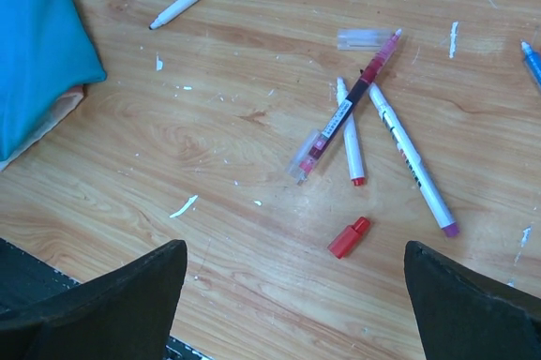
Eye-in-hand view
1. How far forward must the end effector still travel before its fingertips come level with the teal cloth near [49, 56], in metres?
0.245 metres.
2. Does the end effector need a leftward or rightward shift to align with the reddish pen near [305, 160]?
Right.
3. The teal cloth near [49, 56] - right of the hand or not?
No.
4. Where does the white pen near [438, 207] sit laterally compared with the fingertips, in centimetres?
Right 10.0 centimetres.
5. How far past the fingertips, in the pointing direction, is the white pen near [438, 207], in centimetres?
7.2 centimetres.
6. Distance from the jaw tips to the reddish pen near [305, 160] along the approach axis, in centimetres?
11.2 centimetres.
